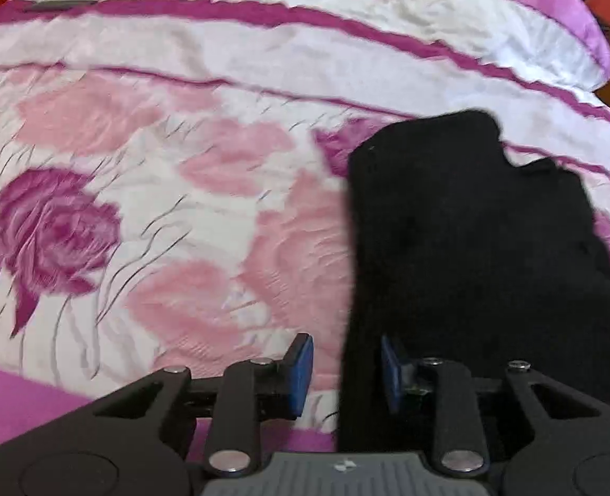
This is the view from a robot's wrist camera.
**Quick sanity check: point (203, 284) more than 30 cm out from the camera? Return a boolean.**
false

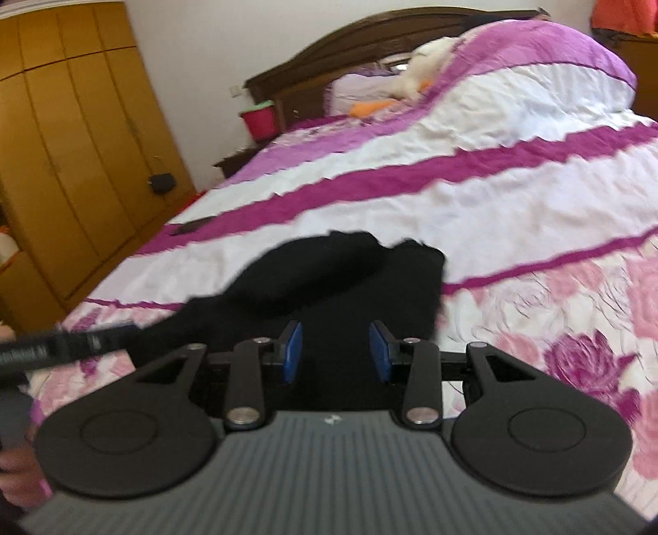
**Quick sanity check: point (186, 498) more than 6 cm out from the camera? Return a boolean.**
false

